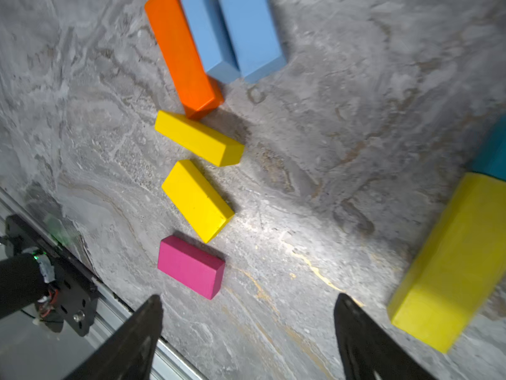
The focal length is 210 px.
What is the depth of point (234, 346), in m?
0.193
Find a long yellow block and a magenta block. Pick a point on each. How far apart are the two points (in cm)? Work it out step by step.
Long yellow block: pixel (193, 194), depth: about 17.1 cm
Magenta block: pixel (188, 264), depth: about 18.3 cm
Gap in the image plane: about 5.7 cm
Depth gap = 18.3 - 17.1 = 1.2 cm
Straight-line distance = sqrt(gap in the image plane^2 + depth gap^2) = sqrt(5.7^2 + 1.2^2) = 5.8 cm
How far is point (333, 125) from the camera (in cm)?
13.8
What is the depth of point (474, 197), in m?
0.105
